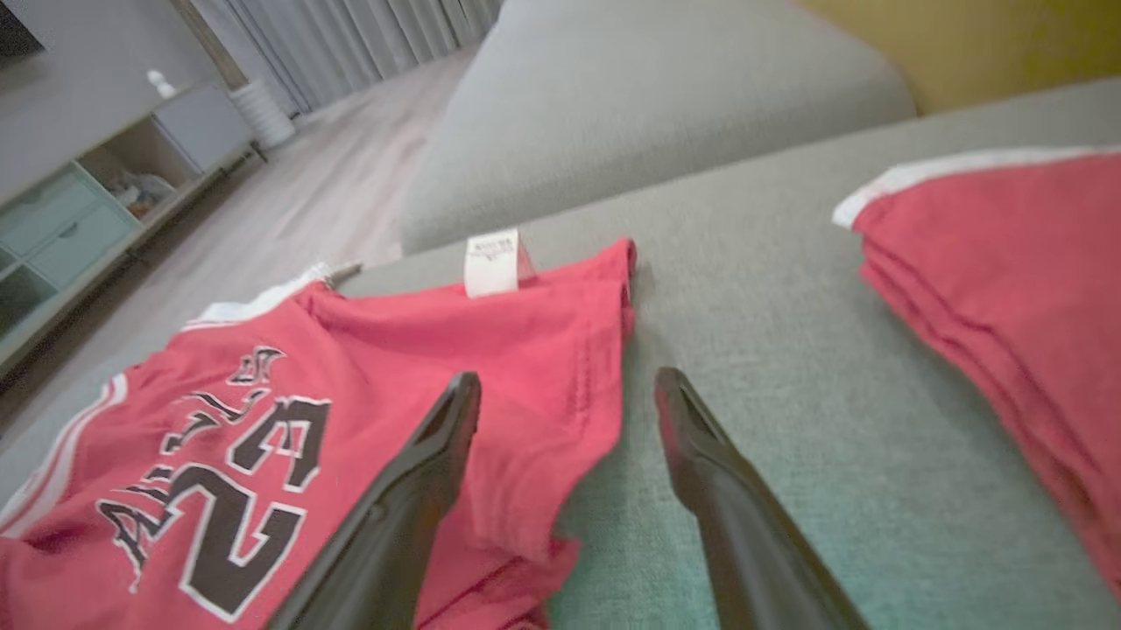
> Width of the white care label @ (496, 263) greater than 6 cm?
no
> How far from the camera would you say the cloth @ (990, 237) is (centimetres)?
12.3 cm
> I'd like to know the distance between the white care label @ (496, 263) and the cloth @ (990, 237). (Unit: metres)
0.173 m
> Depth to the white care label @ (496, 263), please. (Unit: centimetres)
19.6 cm
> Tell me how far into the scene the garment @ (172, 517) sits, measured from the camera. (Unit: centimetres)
17.2 cm
